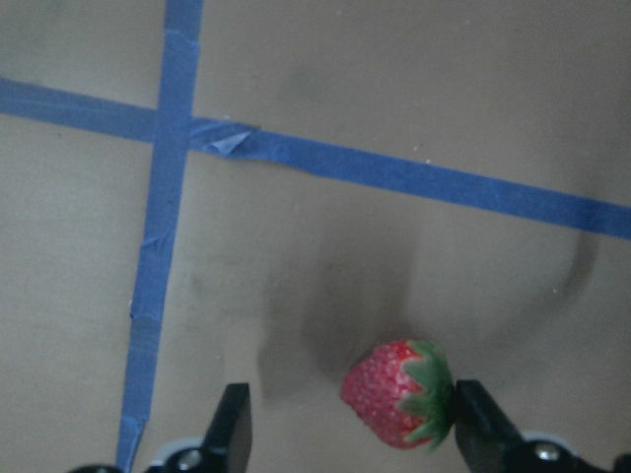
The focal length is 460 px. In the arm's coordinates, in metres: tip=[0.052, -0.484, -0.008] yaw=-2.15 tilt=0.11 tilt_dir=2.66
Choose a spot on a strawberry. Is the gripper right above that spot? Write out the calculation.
Strawberry: at (399, 389)
Spot straight below the gripper: (351, 401)
Offset right in the image ≈ 0.011 m
Offset up in the image ≈ 0.022 m
Image right, in the arm's axes = (cos(yaw), sin(yaw)) = (cos(-2.15), sin(-2.15)) = (-0.547, -0.837)
Image up, in the arm's axes = (-sin(yaw), cos(yaw)) = (0.837, -0.547)
Move = offset right × image right + offset up × image up = 0.011 × (-0.547, -0.837) + 0.022 × (0.837, -0.547) = (0.012, -0.021) m
Goal = tip + move = (0.052, -0.484) + (0.012, -0.021) = (0.064, -0.505) m
Distance to move = √(0.012² + (-0.021)²) = 0.024 m
Lined up (within 0.02 m)? 0.024 ≥ 0.02, so no
